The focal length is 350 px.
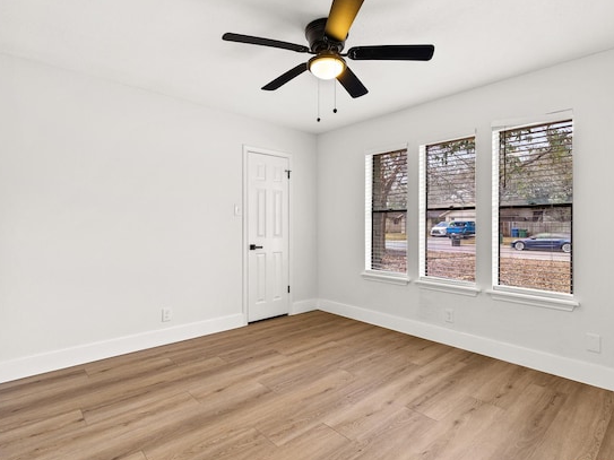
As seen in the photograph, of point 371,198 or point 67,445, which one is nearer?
point 67,445

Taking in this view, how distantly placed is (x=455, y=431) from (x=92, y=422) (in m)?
2.33

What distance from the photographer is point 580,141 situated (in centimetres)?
286

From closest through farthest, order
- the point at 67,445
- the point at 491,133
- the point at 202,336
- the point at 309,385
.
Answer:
the point at 67,445 < the point at 309,385 < the point at 491,133 < the point at 202,336

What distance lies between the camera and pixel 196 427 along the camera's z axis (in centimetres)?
224

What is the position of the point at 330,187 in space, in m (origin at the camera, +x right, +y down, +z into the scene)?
(0.34, -0.63, 5.08)

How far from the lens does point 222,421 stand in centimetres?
232

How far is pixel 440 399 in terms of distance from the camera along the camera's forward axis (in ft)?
8.47

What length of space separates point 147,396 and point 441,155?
3591 mm

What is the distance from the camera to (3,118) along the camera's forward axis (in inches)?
112

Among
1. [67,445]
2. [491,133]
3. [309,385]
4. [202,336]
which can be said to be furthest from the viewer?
[202,336]

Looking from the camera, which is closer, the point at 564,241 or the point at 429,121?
the point at 564,241

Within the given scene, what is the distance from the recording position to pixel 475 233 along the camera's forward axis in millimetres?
3534

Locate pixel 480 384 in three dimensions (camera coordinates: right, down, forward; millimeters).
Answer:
(1388, 1244, 2812)

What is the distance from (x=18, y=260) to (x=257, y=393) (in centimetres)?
226

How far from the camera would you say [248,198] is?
446 centimetres

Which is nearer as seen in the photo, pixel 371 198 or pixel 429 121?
pixel 429 121

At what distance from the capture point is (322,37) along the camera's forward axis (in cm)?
231

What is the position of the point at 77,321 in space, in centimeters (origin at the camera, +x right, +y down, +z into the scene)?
(-209, 83, 321)

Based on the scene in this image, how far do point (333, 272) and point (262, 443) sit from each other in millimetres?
3130

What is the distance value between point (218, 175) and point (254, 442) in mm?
2922

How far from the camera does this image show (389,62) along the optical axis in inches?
115

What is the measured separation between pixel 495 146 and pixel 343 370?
2.55m
